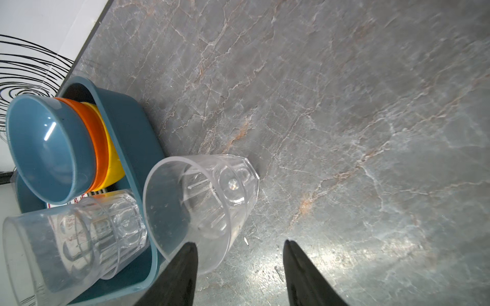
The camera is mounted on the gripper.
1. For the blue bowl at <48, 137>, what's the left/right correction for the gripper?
I'd say 24.3 centimetres left.
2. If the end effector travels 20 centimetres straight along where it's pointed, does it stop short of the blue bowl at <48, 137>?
no
